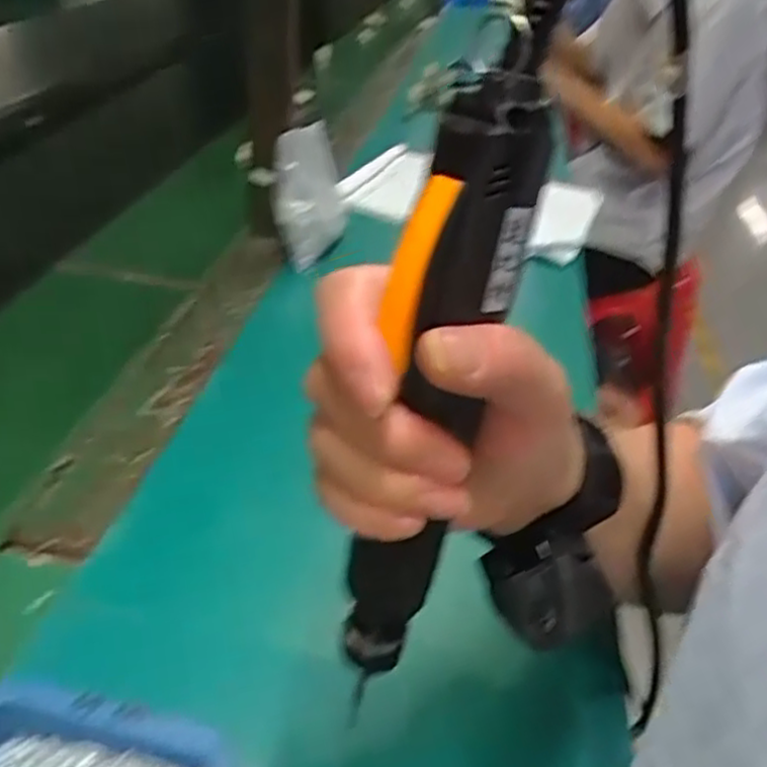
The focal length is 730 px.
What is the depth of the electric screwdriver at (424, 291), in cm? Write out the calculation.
Edges: (532, 47), (354, 712)
Actual size parallel to the image plane ≈ 21.2 cm
Size in pixels = √((532 − 354)² + (712 − 47)²) = 688 px
Depth = focal length × actual size / size in pixels = 730 × 21.2 / 688 = 22.5 cm
